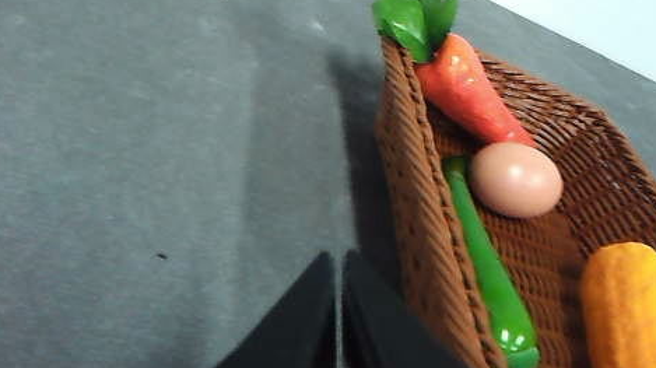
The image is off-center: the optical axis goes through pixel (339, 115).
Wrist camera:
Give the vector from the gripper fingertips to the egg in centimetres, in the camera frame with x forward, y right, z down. (24.6, 10.0, 0.7)
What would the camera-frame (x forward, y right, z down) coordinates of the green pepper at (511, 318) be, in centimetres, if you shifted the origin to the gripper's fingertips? (13.9, 7.0, 5.4)
